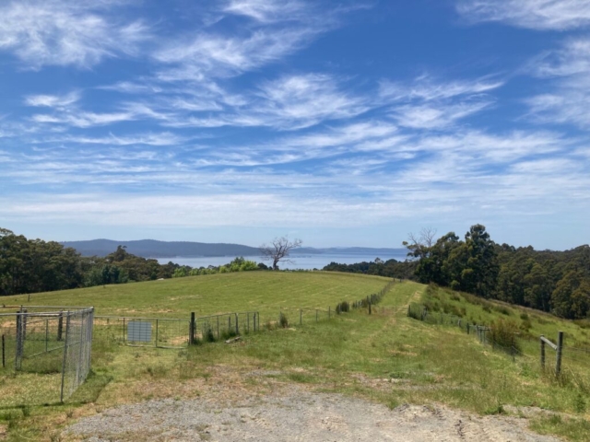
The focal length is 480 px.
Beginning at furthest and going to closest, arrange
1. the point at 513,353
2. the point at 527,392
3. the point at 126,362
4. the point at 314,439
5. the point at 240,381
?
1. the point at 513,353
2. the point at 126,362
3. the point at 240,381
4. the point at 527,392
5. the point at 314,439

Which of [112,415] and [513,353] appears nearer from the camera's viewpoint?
[112,415]

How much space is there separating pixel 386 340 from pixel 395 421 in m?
15.6

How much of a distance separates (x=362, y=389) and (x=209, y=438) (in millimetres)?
5548

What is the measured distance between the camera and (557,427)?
895 centimetres

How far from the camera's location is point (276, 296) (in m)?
55.9

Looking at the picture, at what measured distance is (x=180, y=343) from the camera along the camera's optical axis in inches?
862

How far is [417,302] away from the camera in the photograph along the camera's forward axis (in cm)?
5003

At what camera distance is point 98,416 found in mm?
10266

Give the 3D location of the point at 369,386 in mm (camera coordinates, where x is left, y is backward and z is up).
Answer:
(-2138, -13852, -4767)

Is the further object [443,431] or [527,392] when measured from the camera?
[527,392]

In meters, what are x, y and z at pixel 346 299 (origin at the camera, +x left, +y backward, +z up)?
(-5.77, -54.19, -8.88)

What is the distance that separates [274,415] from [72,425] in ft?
13.5

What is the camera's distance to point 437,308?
5025 centimetres

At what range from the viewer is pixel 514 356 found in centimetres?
1970

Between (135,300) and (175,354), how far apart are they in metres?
32.2

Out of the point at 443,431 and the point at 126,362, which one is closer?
the point at 443,431

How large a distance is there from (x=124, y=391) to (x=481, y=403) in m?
8.87

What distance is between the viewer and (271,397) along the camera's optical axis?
1239cm

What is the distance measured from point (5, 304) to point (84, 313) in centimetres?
3668

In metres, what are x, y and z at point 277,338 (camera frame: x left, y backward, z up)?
(0.84, -23.75, -5.81)

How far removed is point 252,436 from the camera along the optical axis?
9.12m

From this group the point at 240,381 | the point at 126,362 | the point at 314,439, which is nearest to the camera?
the point at 314,439
